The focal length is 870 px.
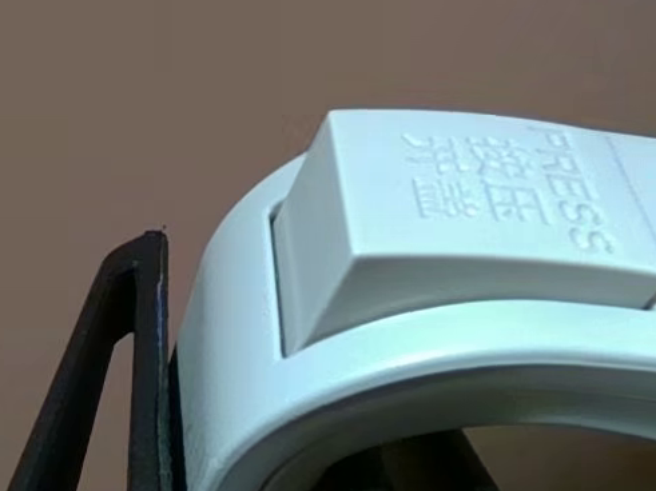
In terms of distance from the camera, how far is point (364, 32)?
1.281 ft

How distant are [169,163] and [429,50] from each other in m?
0.130

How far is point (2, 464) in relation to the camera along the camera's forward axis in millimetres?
389

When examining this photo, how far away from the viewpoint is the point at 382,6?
15.33 inches

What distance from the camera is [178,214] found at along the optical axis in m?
0.381

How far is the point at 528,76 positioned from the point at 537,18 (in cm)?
2.7

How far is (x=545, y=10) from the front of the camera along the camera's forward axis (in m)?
0.434

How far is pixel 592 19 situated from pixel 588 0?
10mm

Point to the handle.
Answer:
(501, 350)

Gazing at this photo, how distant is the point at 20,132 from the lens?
330 mm

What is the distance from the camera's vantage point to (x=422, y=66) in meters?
0.413

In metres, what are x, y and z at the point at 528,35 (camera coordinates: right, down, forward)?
(0.089, -0.096, 0.436)

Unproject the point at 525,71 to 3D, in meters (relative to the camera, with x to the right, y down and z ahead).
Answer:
(0.090, -0.081, 0.444)

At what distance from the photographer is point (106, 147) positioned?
0.351 metres
